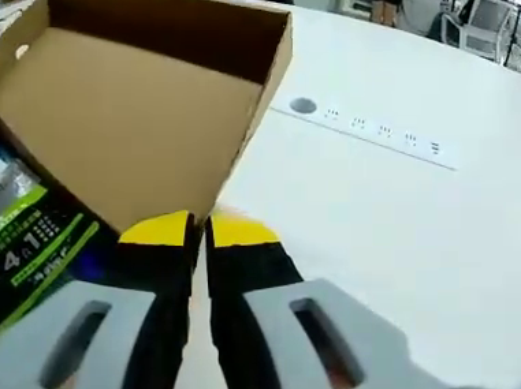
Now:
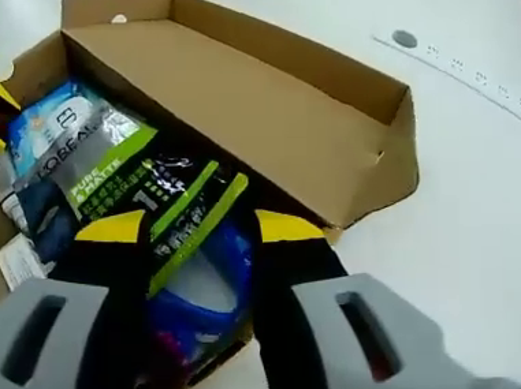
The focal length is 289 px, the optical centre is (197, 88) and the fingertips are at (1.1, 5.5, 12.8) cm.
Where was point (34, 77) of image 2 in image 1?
out of view
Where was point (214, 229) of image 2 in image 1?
[70, 261]
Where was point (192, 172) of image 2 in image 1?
[66, 221]
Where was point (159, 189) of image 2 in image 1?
[42, 232]
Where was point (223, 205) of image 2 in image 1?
[79, 244]
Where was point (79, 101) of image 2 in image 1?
out of view
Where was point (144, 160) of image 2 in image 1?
[35, 210]
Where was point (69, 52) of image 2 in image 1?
out of view
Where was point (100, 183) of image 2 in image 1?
[3, 226]
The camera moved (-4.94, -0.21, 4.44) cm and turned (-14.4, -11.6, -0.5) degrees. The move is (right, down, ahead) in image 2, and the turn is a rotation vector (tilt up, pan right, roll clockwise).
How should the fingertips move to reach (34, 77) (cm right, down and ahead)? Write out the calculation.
Match in image 1: out of view, so can't triangulate
Estimated depth ≈ 26.6 cm
Right of the camera ≈ -17.0 cm
Down from the camera ≈ -1.2 cm
From the fingertips = (right, down, depth) - fingertips = (-17.0, -1.2, 26.6) - (1.1, 5.5, 12.8) = (-18.1, -6.7, 13.8) cm
Between the fingers? no
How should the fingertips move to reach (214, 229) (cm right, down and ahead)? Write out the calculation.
Match in image 1: (70, 261)
Lens distortion: too large to triangulate
Estimated depth ≈ 13.3 cm
Right of the camera ≈ 0.8 cm
Down from the camera ≈ 7.2 cm
From the fingertips = (right, down, depth) - fingertips = (0.8, 7.2, 13.3) - (1.1, 5.5, 12.8) = (-0.3, 1.7, 0.5) cm
Between the fingers? maybe
